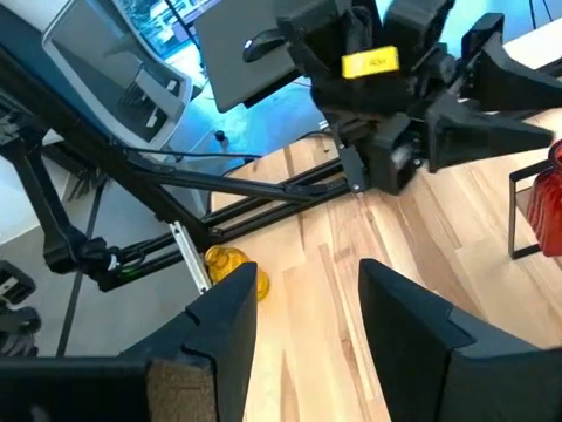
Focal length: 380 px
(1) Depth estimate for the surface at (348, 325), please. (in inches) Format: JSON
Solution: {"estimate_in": 21.6}
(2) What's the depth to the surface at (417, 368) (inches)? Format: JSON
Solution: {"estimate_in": 2.8}
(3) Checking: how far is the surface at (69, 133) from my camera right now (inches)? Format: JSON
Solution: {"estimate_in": 20.0}
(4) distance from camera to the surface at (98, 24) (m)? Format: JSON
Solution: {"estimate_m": 1.621}
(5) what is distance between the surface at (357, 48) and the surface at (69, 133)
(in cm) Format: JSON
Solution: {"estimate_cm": 40.4}
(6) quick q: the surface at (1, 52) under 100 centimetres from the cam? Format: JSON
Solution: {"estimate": true}
